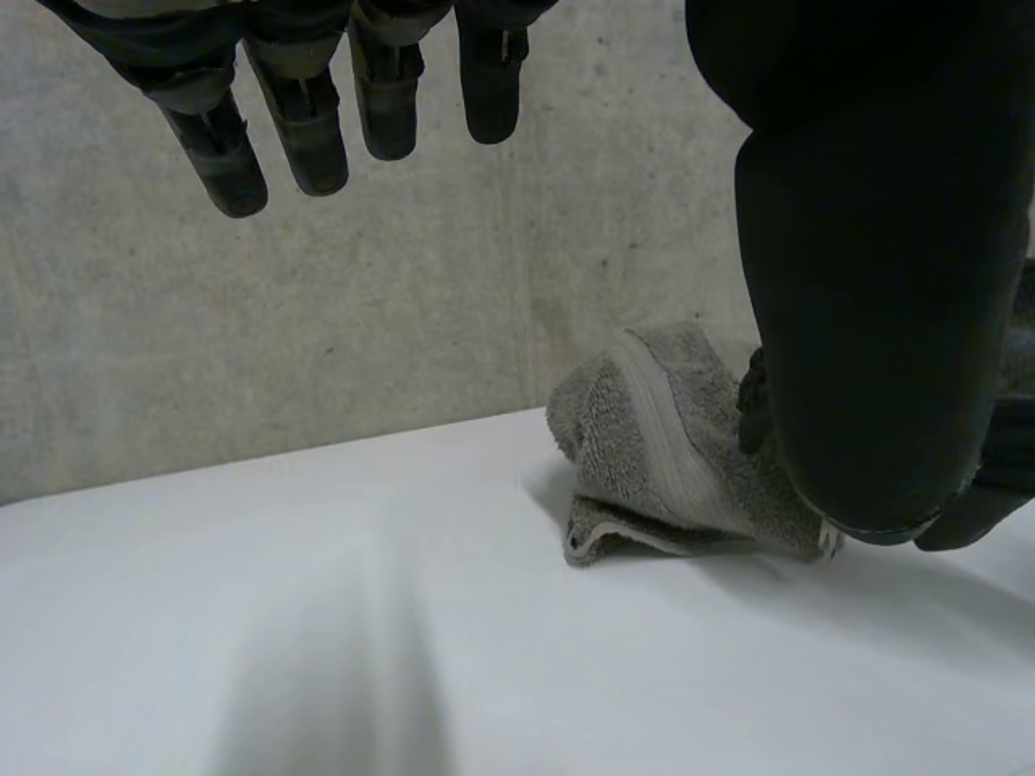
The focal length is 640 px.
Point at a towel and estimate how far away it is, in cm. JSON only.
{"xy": [641, 419], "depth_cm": 37.4}
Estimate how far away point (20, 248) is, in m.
0.565
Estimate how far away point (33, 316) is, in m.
0.579
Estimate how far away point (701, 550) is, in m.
0.372
